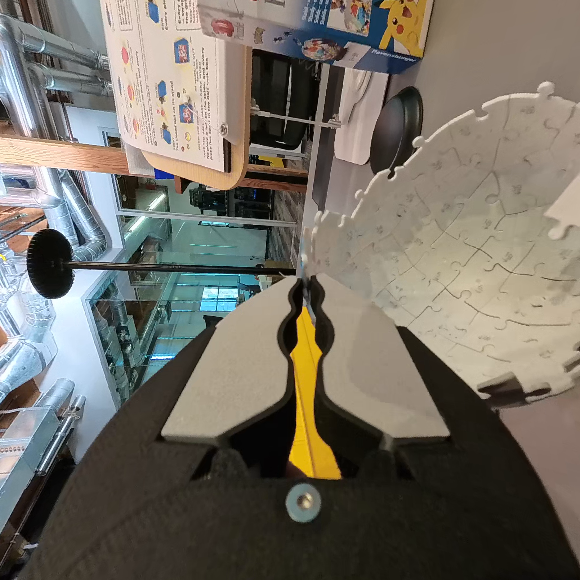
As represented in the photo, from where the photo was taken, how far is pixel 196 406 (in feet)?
0.228

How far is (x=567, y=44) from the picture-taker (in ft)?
0.468

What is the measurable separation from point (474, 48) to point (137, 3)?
412mm

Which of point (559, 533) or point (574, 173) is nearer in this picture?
point (559, 533)

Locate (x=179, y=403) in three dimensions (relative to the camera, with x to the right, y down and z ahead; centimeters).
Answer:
(-2.6, 2.8, 7.1)

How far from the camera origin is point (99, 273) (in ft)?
11.630

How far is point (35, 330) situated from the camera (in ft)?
9.761

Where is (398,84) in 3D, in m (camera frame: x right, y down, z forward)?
(0.114, -0.212, 0.304)

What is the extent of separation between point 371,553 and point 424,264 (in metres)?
0.168

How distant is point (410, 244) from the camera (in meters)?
0.182

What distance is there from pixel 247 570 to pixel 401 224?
0.581 feet

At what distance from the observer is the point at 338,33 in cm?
24.8

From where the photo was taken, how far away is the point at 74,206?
335.7cm

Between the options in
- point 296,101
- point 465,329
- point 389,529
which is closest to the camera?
point 389,529

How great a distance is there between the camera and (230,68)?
324 millimetres

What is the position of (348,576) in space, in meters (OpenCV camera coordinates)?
(0.008, 0.041, 0.039)

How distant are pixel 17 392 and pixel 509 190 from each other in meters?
4.890

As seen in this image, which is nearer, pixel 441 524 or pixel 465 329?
pixel 441 524

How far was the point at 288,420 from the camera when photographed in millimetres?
73

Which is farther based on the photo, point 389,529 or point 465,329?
point 465,329

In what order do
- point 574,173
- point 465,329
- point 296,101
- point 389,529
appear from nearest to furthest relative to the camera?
point 389,529 → point 574,173 → point 465,329 → point 296,101

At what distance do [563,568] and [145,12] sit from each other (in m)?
0.563

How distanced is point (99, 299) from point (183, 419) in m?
4.424
